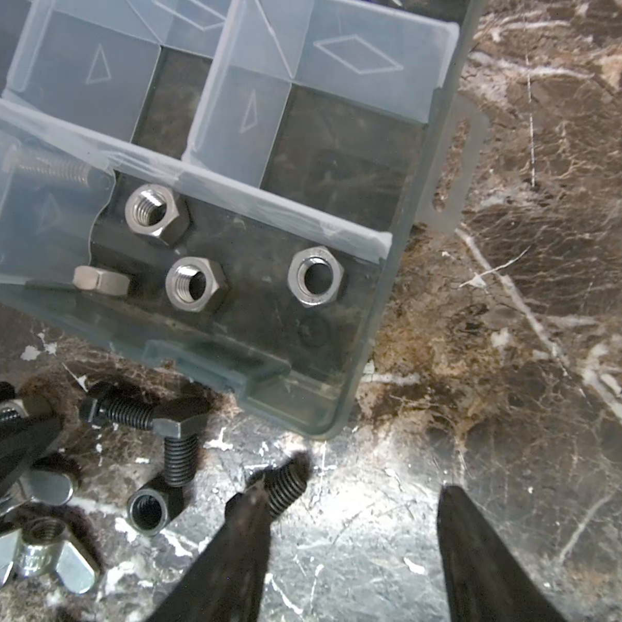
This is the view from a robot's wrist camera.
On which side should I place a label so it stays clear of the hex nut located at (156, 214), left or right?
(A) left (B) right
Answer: B
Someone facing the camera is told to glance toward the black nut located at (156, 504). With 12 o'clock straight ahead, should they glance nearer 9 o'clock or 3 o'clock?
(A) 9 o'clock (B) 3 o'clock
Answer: B
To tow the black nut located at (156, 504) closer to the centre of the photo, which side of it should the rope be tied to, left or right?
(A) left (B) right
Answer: B
